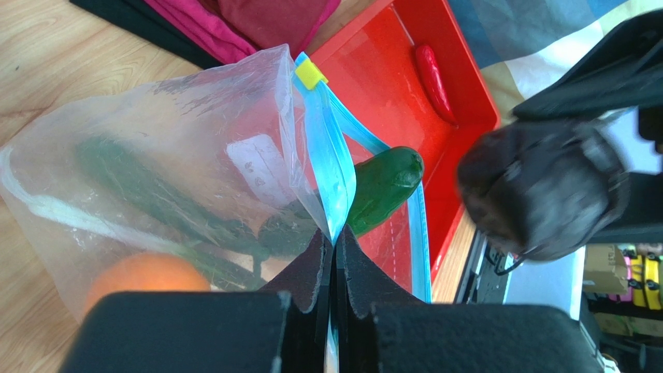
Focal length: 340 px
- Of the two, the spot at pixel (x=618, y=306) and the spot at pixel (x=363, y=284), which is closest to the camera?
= spot at pixel (x=363, y=284)
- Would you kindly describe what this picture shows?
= A black gripper holds the edge of a clear zip-top bag containing a long green vegetable and a round orange item, while a blurry dark object is held by other black fingers near a red tray with a red chili in it.
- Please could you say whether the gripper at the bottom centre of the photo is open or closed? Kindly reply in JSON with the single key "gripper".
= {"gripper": "closed"}
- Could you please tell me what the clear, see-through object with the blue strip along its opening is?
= A zip-top plastic bag
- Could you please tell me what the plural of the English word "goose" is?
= Geese
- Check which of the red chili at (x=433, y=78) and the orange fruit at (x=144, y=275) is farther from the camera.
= red chili
